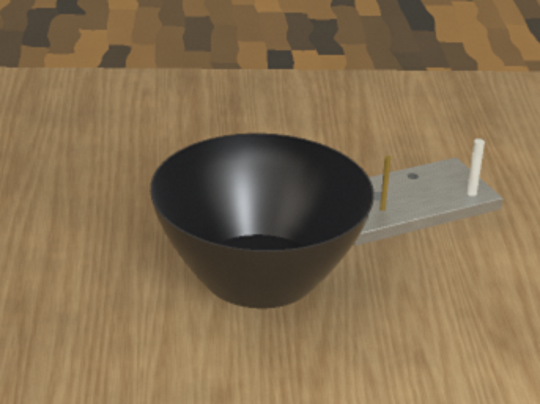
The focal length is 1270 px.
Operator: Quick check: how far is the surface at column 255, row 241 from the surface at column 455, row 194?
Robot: approximately 15 centimeters
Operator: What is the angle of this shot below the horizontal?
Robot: approximately 32 degrees
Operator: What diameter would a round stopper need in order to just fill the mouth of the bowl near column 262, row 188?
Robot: approximately 14 centimeters
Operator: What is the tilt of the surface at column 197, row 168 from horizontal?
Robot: approximately 69 degrees
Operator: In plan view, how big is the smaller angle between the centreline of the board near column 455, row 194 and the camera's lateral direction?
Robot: approximately 26 degrees
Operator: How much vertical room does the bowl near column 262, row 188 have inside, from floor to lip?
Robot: approximately 6 centimeters
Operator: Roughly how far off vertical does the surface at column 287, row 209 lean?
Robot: approximately 31 degrees
